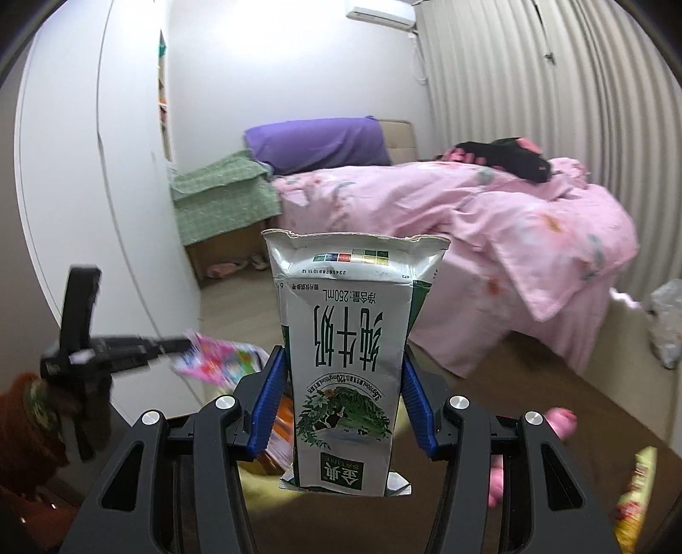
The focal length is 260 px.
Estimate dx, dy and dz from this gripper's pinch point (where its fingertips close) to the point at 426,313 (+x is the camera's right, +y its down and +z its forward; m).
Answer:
(0.194, 0.025, 0.454)

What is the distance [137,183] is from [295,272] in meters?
1.019

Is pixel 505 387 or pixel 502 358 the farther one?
pixel 502 358

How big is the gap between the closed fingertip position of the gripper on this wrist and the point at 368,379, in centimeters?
2.3

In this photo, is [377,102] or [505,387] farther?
[377,102]

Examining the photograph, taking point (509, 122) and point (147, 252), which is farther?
point (509, 122)

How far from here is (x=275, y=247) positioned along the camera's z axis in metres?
0.116

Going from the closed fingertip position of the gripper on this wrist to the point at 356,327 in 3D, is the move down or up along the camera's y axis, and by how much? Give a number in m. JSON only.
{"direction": "up", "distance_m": 0.020}

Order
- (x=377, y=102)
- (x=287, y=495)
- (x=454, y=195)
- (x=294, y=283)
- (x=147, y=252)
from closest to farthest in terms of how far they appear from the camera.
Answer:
1. (x=294, y=283)
2. (x=287, y=495)
3. (x=454, y=195)
4. (x=147, y=252)
5. (x=377, y=102)

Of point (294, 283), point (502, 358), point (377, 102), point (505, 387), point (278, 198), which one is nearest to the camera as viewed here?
point (294, 283)

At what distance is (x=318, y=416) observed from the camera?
113mm

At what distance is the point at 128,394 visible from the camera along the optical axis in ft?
1.234

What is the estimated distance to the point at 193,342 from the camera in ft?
0.854

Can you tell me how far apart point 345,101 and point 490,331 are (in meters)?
2.318

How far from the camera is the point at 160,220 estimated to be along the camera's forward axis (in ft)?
3.272

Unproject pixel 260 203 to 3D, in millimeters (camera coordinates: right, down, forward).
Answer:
(-497, -516, 1511)

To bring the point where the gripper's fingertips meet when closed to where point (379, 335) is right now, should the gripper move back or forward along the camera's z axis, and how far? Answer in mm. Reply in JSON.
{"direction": "back", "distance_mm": 23}

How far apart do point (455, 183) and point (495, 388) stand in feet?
1.573

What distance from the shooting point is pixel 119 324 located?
17.47 inches

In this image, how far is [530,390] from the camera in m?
0.257

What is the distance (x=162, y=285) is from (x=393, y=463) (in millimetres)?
996

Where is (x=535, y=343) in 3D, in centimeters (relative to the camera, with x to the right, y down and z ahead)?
(30.1, 8.7, 32.1)

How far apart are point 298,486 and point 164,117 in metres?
2.191

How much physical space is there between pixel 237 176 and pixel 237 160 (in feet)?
1.143

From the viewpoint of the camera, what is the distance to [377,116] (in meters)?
2.102

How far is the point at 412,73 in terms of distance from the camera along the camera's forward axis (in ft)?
6.624

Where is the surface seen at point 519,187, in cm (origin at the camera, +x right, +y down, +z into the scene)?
(48.1, -26.8, 55.4)
